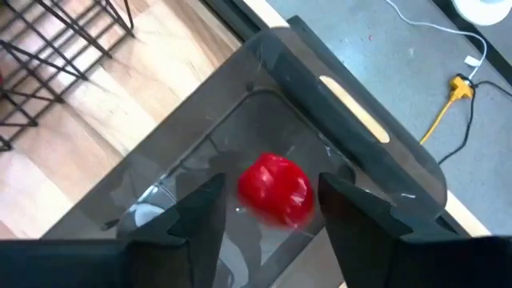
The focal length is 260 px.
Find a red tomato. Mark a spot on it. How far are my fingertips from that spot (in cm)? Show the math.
Where the fingertips would meet: pixel (280, 186), depth ≈ 10.9 cm
Red tomato: pixel (274, 186), depth ≈ 9.7 cm
Forward = object depth - fingertip depth = 9.7 - 10.9 = -1.2 cm
Right of the fingertips ≈ -0.3 cm
Down from the fingertips ≈ -0.2 cm
Straight-line distance = sqrt(forward^2 + right^2 + down^2) = sqrt((-1.2)^2 + (-0.3)^2 + (-0.2)^2) = 1.3 cm
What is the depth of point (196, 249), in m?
0.066
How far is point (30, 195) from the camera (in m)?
0.196
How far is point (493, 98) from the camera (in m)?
1.179
